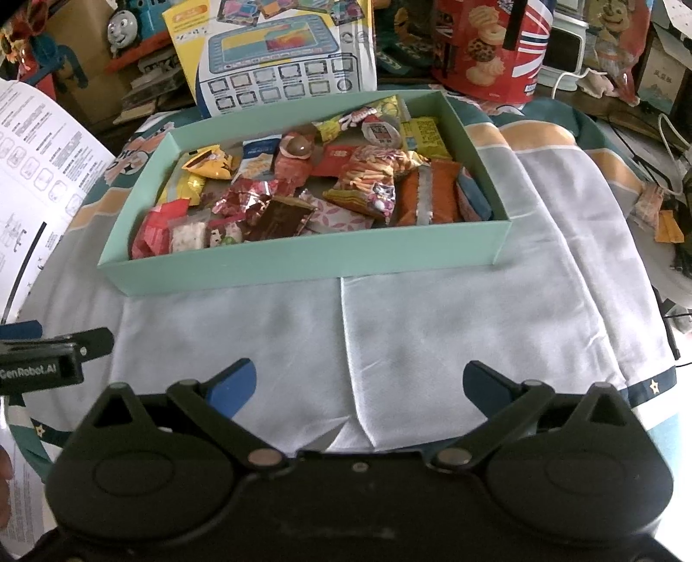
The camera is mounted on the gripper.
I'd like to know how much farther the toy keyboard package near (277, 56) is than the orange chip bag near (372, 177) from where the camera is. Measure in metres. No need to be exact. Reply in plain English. by 0.10 m
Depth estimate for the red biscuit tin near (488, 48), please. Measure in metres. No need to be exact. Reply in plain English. 0.34 m, roughly.
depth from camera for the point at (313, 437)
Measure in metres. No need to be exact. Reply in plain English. The depth is 0.21 m.
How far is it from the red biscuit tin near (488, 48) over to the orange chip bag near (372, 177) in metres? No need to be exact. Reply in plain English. Best guess: 0.31 m.
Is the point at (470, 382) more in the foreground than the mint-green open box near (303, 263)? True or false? true
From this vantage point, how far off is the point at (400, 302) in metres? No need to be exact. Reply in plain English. Somewhere near 0.26 m.
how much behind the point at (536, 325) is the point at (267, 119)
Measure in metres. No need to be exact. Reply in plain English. 0.13 m.
